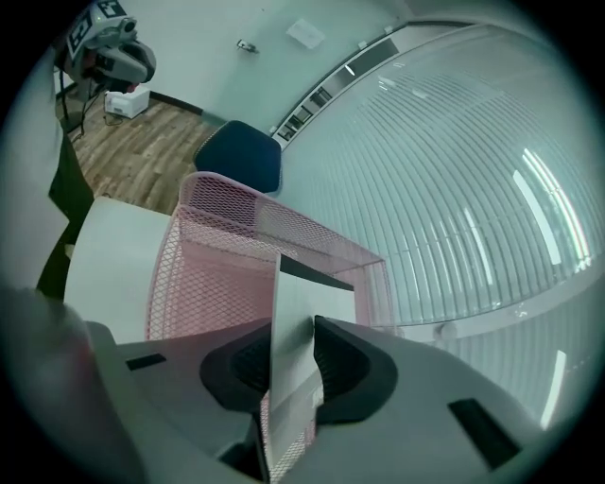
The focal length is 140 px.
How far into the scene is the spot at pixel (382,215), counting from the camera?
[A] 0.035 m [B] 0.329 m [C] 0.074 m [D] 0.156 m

B

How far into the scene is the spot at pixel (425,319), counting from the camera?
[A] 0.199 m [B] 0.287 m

A

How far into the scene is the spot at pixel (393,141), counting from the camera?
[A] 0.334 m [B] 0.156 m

A

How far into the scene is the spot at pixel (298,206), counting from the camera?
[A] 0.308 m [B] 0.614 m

B

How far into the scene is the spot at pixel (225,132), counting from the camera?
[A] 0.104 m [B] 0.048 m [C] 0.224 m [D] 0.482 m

D

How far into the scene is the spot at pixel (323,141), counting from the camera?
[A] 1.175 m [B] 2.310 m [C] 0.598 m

C

